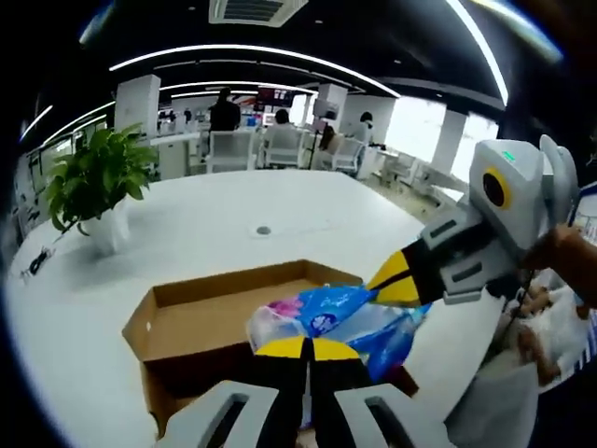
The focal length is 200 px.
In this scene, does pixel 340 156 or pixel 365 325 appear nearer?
pixel 365 325

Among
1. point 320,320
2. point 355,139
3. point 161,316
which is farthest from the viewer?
point 355,139

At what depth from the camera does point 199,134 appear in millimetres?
2452

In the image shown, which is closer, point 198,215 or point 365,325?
point 365,325

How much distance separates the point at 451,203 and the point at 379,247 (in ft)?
5.930

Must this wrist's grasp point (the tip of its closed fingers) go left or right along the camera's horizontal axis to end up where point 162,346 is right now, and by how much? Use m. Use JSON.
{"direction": "left", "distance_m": 0.170}

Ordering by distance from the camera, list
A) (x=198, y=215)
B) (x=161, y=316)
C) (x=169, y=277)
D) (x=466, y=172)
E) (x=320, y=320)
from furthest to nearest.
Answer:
1. (x=466, y=172)
2. (x=198, y=215)
3. (x=169, y=277)
4. (x=161, y=316)
5. (x=320, y=320)

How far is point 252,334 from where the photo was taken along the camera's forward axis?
136 millimetres

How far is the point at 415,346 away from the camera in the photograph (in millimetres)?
303

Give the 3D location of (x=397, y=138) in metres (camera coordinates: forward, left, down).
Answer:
(4.198, -2.301, -2.738)

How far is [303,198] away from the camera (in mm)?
759

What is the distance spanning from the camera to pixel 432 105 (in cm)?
310.2

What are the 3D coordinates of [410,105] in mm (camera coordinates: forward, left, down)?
(3567, -2586, -3535)

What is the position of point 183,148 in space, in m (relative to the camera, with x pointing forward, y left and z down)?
(2.213, 1.848, -1.404)

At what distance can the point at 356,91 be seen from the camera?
4.601 metres

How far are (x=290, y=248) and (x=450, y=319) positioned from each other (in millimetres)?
443

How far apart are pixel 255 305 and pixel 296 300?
0.574 ft

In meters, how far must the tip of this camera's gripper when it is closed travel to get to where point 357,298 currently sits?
0.049

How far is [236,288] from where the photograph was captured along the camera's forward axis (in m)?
0.330

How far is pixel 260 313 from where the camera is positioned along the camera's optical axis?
0.141m

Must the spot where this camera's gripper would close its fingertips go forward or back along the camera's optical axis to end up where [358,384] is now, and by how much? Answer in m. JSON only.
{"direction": "back", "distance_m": 0.066}

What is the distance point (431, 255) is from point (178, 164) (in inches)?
126.98

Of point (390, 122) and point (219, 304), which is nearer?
point (219, 304)

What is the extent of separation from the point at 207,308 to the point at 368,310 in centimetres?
25.3

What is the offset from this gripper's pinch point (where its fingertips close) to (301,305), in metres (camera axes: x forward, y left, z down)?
(0.020, 0.003, -0.004)

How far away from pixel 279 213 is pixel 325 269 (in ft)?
1.132

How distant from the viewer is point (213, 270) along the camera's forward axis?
384 mm
